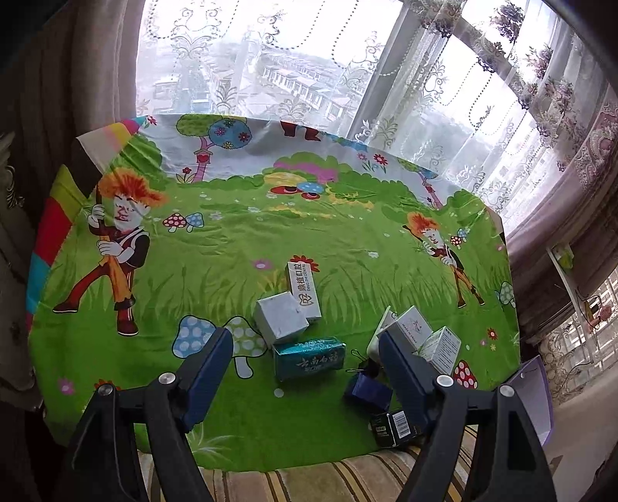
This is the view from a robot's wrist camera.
Q1. Estimate the camera's range to the black box near (392, 423). No need to be exact. Answer in a sentence.
A1. The camera is separated from the black box near (392, 423) by 19 cm.

Q2. In this picture, how far from the camera is the dark blue box near (367, 388)? No need to be exact. Answer in a sentence.
A2. From the lens, the dark blue box near (367, 388) is about 22 cm away.

Q3. the long white box near (303, 290) vs the white cube box near (279, 315), which is further away
Answer in a sentence.
A3. Of the long white box near (303, 290) and the white cube box near (279, 315), the one sitting further away is the long white box.

Q4. Where along the depth axis is the teal box near (309, 358), counting from the camera? No need to be exact. Answer in a sentence.
A4. The teal box near (309, 358) lies at roughly 22 cm from the camera.

Q5. Which is farther out, the spot at (273, 374) or the green cartoon cloth near (231, 247)? Answer in a sentence.
A5. Of the spot at (273, 374) and the green cartoon cloth near (231, 247), the more distant from the viewpoint is the green cartoon cloth near (231, 247).

Q6. Measured from the camera, is the spot at (249, 462) farther than the spot at (173, 219)? True or false?
A6. False

